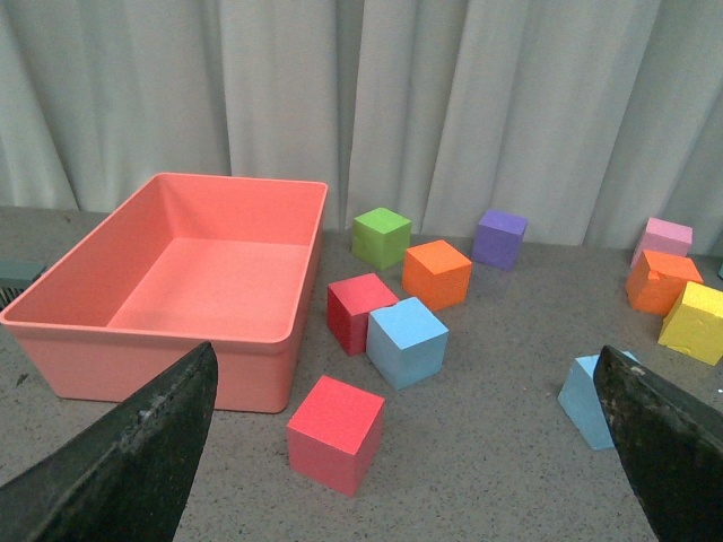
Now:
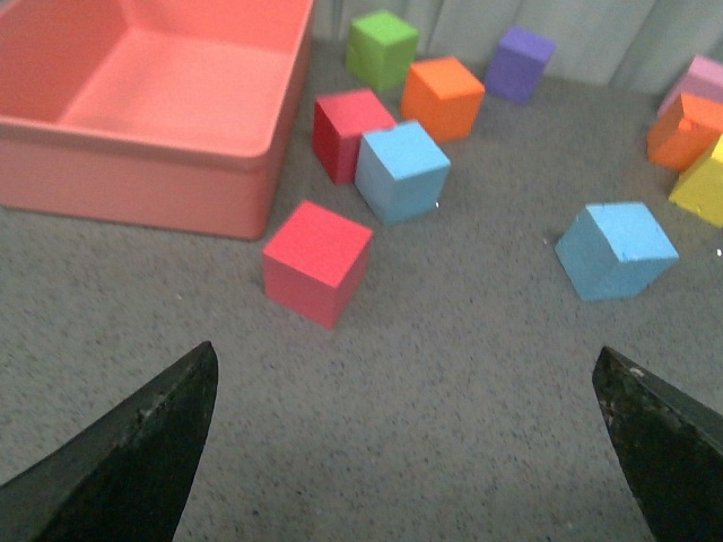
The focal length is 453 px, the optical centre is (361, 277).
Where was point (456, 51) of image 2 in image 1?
[445, 231]
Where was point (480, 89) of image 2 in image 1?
[468, 263]
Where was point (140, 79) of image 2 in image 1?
[179, 277]
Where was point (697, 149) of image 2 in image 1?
[671, 296]
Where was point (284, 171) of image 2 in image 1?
[302, 347]
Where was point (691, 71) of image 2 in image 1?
[648, 232]
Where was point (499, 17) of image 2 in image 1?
[477, 203]
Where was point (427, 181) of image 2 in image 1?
[430, 347]
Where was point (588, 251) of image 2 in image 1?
[587, 400]
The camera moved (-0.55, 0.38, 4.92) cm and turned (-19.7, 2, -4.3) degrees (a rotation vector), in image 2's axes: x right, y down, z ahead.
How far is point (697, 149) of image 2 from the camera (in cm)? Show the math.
In image 1: (671, 296)
Lens distortion: small
Without the rotation = (671, 296) rotated by (19.7, -2, 4.3) degrees = (663, 161)
Disparity in x = 663 − 697 = -34 px
Pixels from centre = 663 − 361 = 302 px
Depth = (focal length × move right − pixels from centre × move ahead) / disparity = (453 × (-0.55) − 302 × 4.92) / (-34) = (-249.15 − 1485.84) / (-34) = -1734.99 / (-34) = 51.0 cm
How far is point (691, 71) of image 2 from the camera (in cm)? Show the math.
In image 1: (648, 232)
Lens distortion: small
Without the rotation = (648, 232) rotated by (19.7, -2, 4.3) degrees = (660, 89)
Disparity in x = 660 − 691 = -31 px
Pixels from centre = 660 − 361 = 299 px
Depth = (focal length × move right − pixels from centre × move ahead) / disparity = (453 × (-0.55) − 299 × 4.92) / (-31) = (-249.15 − 1471.08) / (-31) = -1720.23 / (-31) = 55.5 cm
